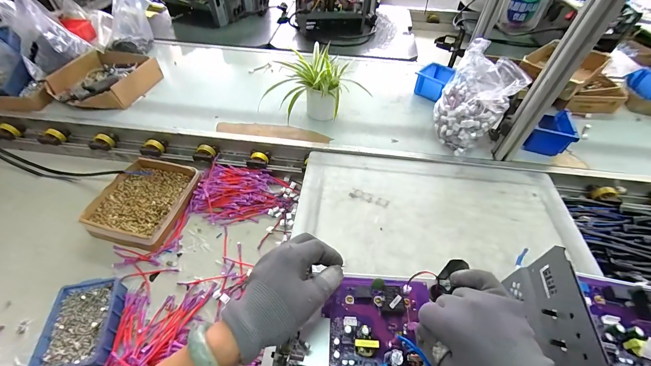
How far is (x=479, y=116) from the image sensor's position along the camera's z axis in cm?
65.9

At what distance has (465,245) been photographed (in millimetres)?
556

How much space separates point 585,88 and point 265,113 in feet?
3.238

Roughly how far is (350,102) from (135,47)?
2.649ft

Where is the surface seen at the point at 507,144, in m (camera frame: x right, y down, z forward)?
(0.439, -0.093, 0.678)

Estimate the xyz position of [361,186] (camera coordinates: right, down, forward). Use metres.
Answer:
(0.084, 0.009, 0.658)

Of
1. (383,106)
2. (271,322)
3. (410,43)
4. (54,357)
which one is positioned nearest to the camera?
(271,322)

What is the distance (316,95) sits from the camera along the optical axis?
2.488 feet

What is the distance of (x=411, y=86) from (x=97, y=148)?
3.234 feet

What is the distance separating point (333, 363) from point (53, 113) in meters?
1.044

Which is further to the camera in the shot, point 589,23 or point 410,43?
point 410,43

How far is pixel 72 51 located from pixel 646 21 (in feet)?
7.956

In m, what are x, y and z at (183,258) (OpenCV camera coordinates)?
(-0.318, 0.170, 0.628)

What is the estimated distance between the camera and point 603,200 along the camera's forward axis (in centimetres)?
68.1

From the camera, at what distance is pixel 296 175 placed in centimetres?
76.7

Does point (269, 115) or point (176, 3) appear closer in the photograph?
point (269, 115)

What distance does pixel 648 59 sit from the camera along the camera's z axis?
47.96 inches

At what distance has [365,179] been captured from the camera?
2.206 ft

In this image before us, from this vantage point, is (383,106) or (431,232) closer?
(431,232)

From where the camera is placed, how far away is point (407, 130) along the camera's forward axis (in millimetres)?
792

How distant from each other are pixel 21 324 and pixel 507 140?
108.4 centimetres

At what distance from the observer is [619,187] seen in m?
0.687

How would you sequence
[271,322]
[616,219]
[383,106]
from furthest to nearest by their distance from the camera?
[383,106]
[616,219]
[271,322]
